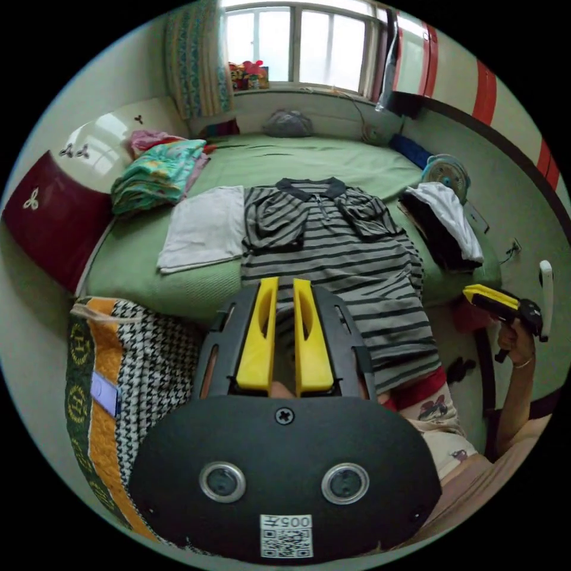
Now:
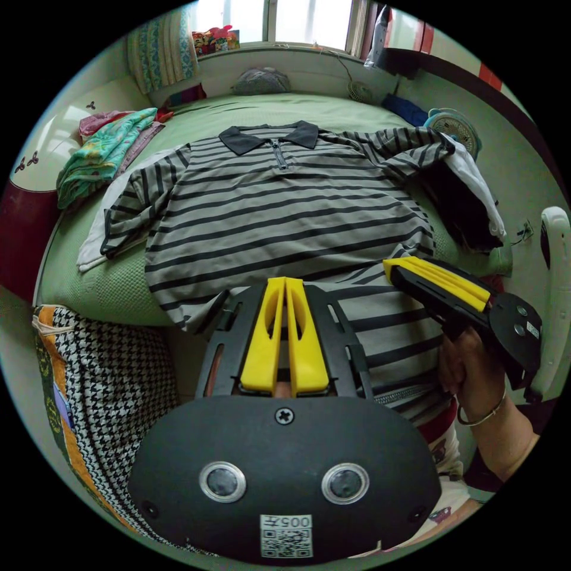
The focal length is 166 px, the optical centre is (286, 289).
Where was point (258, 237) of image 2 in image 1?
[317, 264]
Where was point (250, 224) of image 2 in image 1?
[312, 256]
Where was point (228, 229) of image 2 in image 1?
[298, 258]
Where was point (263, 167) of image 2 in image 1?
[314, 218]
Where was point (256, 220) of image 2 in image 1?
[315, 254]
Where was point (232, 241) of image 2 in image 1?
[302, 266]
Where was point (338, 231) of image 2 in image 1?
[362, 263]
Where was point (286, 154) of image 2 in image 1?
[328, 209]
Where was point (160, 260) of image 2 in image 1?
[252, 273]
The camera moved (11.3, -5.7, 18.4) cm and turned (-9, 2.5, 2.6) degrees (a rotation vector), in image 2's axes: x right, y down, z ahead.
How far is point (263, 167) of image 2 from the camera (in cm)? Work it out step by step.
Same point in image 1: (314, 218)
Lens distortion: too large to triangulate
Depth ~ 31.4 cm
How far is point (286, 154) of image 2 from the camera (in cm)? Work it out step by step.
Same point in image 1: (328, 209)
Lens distortion: too large to triangulate
Depth ~ 33.3 cm
